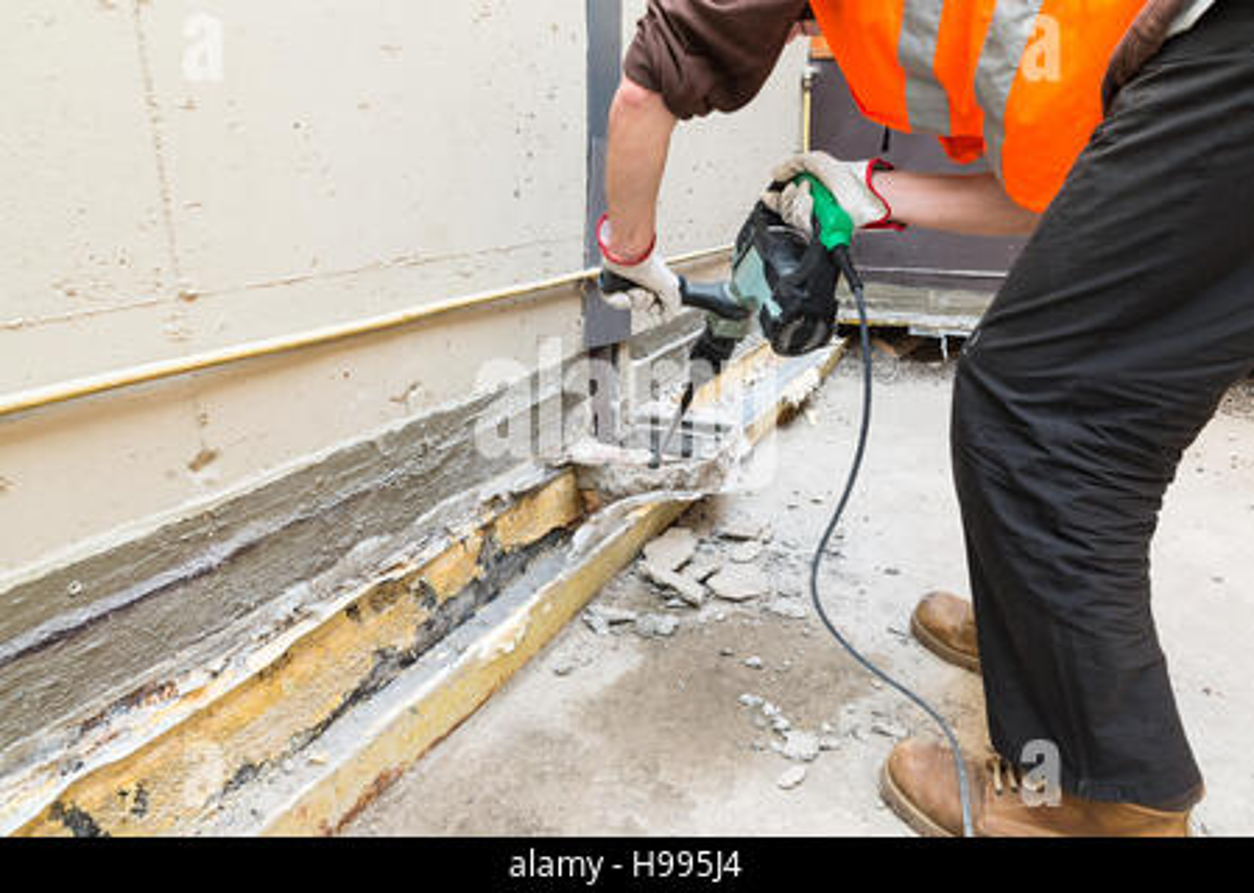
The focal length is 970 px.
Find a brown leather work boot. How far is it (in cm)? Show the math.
Location: (1004, 802)
Edge pixels: (881, 779), (1188, 835)
Size in pixels = √((1188 − 881)² + (835 − 779)²) = 312 px
Actual size ≈ 30.9 cm
Distance from the camera = focal length × actual size ÷ size in pixels = 970 × 30.9 ÷ 312 = 96.1 cm
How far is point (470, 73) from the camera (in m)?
1.145
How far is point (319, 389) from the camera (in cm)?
102.9
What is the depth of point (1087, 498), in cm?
81.3
